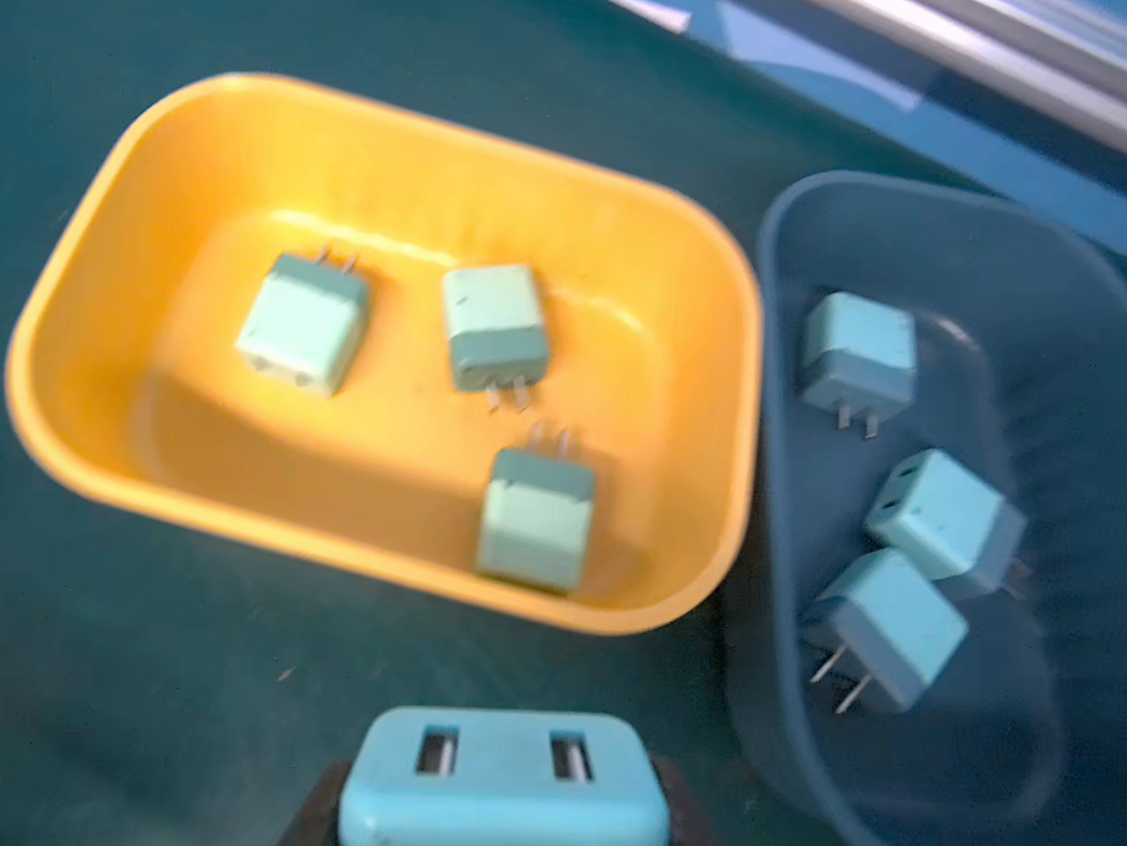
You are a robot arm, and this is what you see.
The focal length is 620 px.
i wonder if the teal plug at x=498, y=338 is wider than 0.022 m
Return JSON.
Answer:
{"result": true}
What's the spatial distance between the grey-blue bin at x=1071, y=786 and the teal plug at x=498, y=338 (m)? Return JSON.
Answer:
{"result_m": 0.278}
